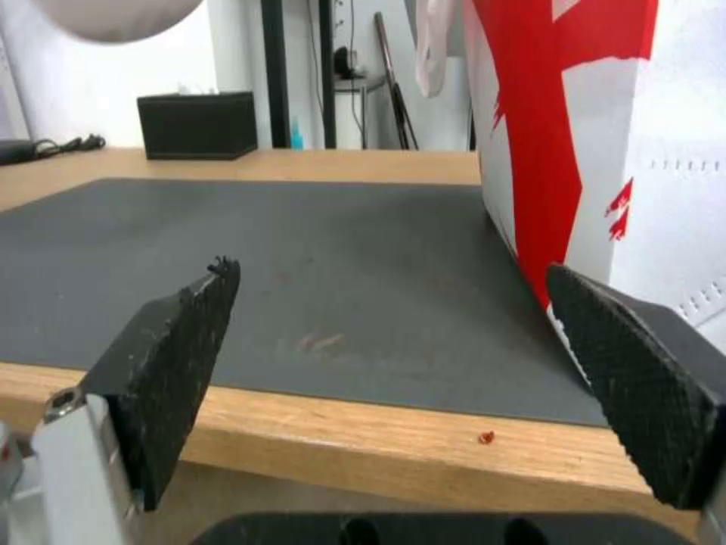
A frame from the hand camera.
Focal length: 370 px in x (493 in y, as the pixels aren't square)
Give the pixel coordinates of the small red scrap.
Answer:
[485, 437]
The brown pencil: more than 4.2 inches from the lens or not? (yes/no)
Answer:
Not in this picture.
